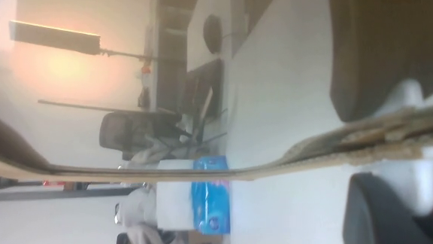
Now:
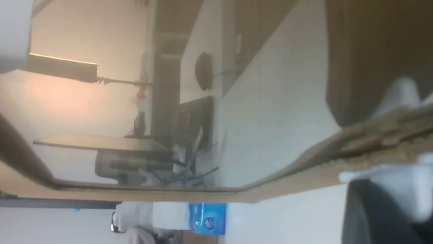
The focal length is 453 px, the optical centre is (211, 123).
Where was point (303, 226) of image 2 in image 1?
[311, 242]
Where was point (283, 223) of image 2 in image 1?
[290, 234]
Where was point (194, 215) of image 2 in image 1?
[198, 214]
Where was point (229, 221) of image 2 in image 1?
[234, 219]
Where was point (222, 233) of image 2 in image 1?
[227, 231]
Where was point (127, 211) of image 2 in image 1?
[130, 209]
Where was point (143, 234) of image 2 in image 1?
[149, 231]
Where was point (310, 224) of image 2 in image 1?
[318, 242]
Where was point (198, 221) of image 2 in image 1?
[203, 220]
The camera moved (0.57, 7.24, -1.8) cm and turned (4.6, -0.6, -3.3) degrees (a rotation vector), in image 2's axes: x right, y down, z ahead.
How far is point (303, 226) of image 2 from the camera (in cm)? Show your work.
In image 1: (311, 242)
Lens distortion: small
Without the rotation = (311, 242) rotated by (-4.6, 0.6, 3.3) degrees = (310, 288)
Parallax in y = 288 - 226 = 62 px
Pixels from centre = 288 - 123 = 165 px
Depth = (focal length · move down - pixels from centre · move ahead) / parallax = (453 · 7.24 - 165 · (-1.8)) / 62 = (3279.72 - (-297)) / 62 = 3576.72 / 62 = 57.7 cm
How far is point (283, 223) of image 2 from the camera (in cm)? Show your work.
In image 1: (290, 234)
Lens distortion: small
Without the rotation = (290, 234) rotated by (-4.6, 0.6, 3.3) degrees = (289, 278)
Parallax in y = 278 - 223 = 55 px
Pixels from centre = 278 - 123 = 155 px
Depth = (focal length · move down - pixels from centre · move ahead) / parallax = (453 · 7.24 - 155 · (-1.8)) / 55 = (3279.72 - (-279)) / 55 = 3558.72 / 55 = 64.7 cm
